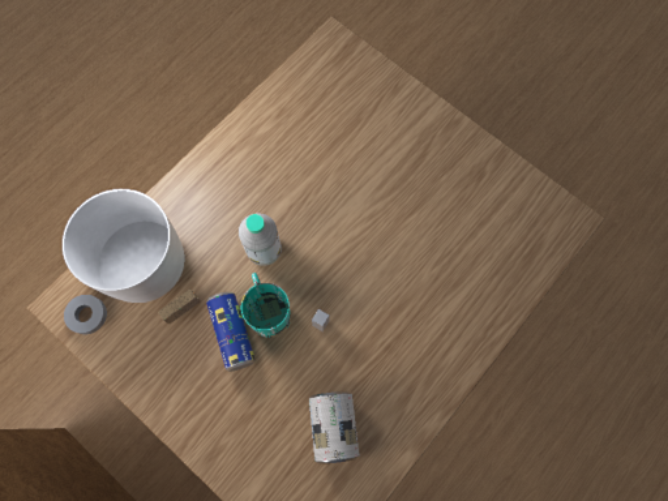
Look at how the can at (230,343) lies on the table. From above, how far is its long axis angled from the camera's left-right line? approximately 71 deg
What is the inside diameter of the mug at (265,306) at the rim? approximately 7.7 centimetres
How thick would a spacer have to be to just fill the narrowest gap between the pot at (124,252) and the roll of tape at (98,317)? approximately 2.0 centimetres
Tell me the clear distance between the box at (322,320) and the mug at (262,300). approximately 4.0 centimetres
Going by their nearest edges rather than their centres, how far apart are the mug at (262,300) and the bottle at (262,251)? approximately 3.1 centimetres
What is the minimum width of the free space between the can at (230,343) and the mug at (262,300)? approximately 0.9 centimetres
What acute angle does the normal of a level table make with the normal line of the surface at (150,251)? approximately 0 deg
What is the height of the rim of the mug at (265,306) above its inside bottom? approximately 9.8 centimetres
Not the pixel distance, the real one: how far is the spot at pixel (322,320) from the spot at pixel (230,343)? approximately 16.5 centimetres
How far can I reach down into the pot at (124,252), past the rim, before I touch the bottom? approximately 13.5 centimetres
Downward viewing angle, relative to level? approximately 73 deg
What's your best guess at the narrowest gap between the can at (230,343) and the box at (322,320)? approximately 11.5 centimetres
